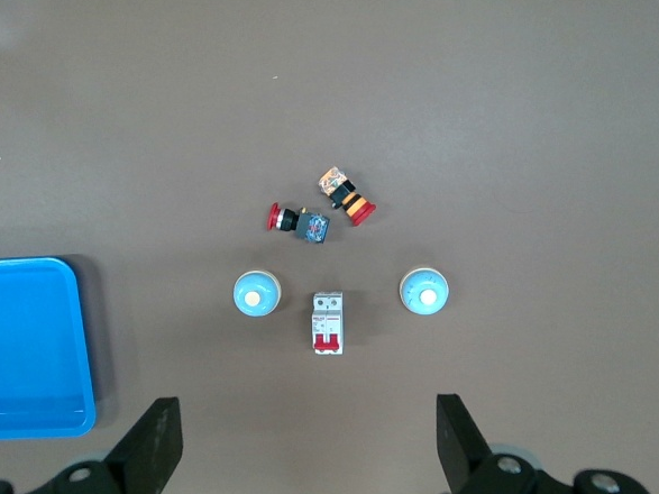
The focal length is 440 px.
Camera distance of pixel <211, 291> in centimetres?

61.4

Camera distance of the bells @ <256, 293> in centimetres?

56.7

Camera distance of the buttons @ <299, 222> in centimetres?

56.1

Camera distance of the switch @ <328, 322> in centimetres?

54.0

